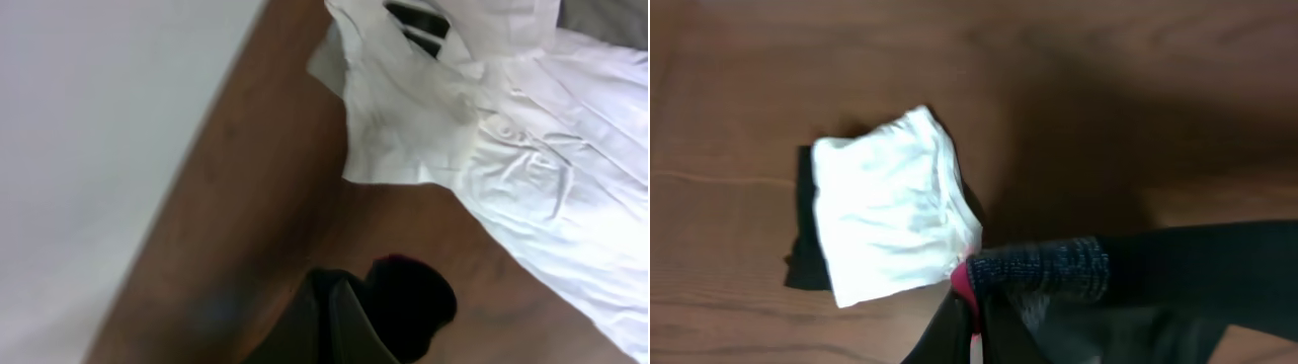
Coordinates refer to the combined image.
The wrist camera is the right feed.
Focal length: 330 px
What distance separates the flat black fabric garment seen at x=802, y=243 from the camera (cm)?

43.4

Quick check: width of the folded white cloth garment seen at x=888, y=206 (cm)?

19.1

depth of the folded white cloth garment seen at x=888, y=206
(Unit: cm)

41.8

